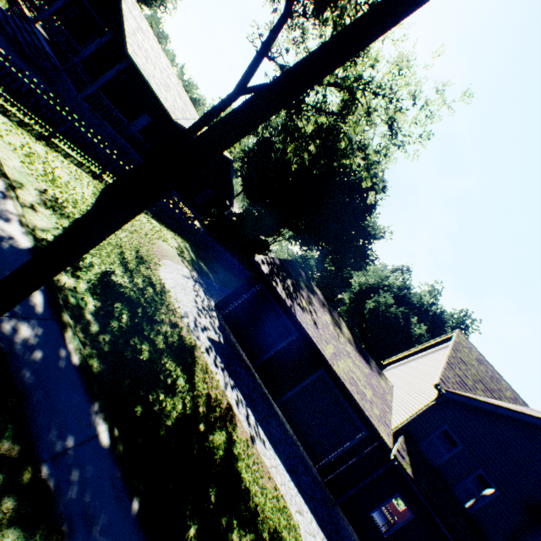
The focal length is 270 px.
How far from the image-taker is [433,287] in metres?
51.3

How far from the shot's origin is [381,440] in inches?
489

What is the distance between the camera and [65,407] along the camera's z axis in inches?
163

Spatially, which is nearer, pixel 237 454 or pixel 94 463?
pixel 94 463

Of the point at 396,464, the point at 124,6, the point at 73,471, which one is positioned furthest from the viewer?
the point at 124,6

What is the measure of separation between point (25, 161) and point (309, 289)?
1471cm

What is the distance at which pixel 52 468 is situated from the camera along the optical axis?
3.48 meters

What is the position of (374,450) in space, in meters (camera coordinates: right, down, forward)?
(4.83, 8.31, 12.51)

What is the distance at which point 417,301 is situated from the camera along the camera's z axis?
51.2m

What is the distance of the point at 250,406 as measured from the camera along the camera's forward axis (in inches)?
422

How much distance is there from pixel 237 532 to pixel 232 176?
24390 mm

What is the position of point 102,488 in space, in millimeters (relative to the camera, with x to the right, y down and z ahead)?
(-2390, 3101, 3854)

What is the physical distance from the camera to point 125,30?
13.6m

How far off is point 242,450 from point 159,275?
7.01 metres

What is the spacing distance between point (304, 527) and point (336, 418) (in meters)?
5.29

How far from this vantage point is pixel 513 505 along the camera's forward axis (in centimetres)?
1123

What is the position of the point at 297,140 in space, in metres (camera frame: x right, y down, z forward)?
(1.27, -6.19, 12.90)

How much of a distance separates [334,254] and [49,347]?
152 feet

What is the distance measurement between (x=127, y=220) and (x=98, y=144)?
485 inches

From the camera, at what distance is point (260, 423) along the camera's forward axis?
34.3 ft

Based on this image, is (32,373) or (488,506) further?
(488,506)

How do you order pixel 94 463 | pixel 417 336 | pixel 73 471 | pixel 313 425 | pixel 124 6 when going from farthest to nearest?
pixel 417 336
pixel 124 6
pixel 313 425
pixel 94 463
pixel 73 471
